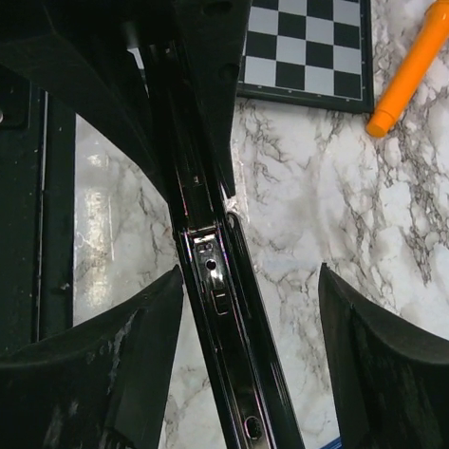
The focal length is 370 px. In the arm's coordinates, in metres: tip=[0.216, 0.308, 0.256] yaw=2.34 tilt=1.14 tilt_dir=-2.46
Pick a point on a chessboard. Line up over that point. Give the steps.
Chessboard: pixel (308, 49)
Where the gripper would land: (245, 282)
Error right in the image ~ 0.103 m
Error up in the image ~ 0.306 m
Image right, in the arm's axes = (cos(yaw), sin(yaw)) = (cos(2.34), sin(2.34)) = (-0.696, 0.718)
Image up, in the arm's axes = (-sin(yaw), cos(yaw)) = (-0.718, -0.696)
Move = error right * image right + error up * image up = 0.103 * (-0.696, 0.718) + 0.306 * (-0.718, -0.696) = (-0.291, -0.139) m
Goal = tip + move = (0.216, 0.308) + (-0.291, -0.139) = (-0.075, 0.169) m
Distance to move = sqrt((-0.291)**2 + (-0.139)**2) = 0.322 m
Lined up before moving (within 0.02 m)? 0.322 >= 0.02, so no
